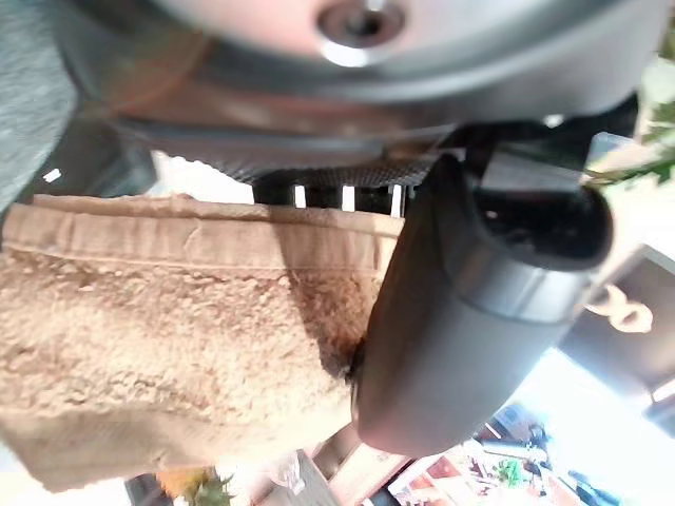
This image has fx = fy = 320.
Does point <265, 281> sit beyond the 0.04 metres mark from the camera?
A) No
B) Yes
B)

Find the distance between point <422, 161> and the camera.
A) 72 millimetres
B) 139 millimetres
A)

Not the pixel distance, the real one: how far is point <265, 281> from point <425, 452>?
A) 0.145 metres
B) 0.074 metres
B)

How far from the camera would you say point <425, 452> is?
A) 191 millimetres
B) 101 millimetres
B)

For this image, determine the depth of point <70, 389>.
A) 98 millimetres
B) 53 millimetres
A)

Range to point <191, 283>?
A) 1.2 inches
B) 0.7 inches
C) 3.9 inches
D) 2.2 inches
C)

